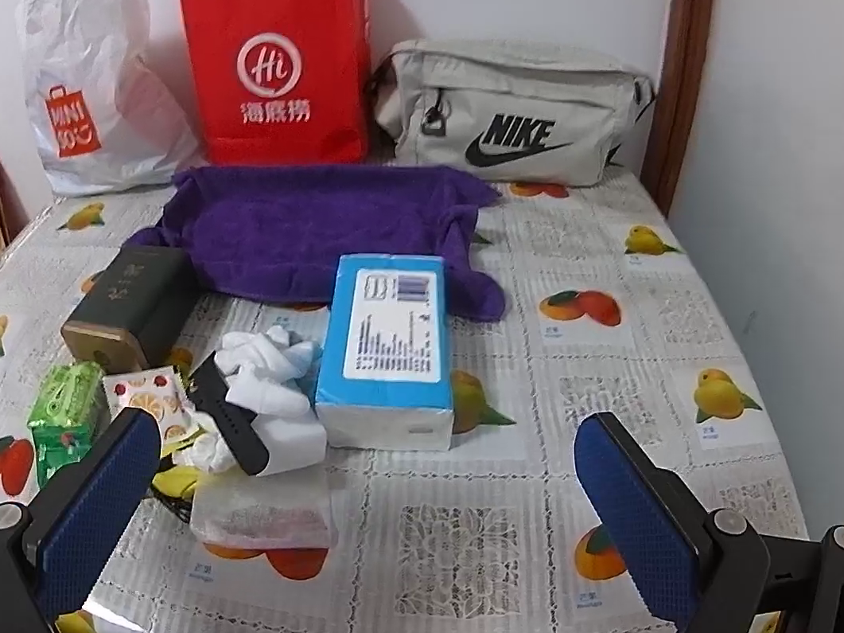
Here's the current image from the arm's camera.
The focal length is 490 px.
[request] What depth would a depth sensor at the camera report for the red paper bag at (280,52), in inches? Number only.
[reply] 22.5
[request] For a two-finger grasp, how wide is the tissue pack at (382,393), in inches? Number only.
[reply] 3.4
[request] How far off is the purple towel at (262,232) from the red paper bag at (280,52), in inches? Number only.
[reply] 9.2
[request] The purple towel and the tissue pack at (382,393): which is further from the camera?
[reply] purple towel
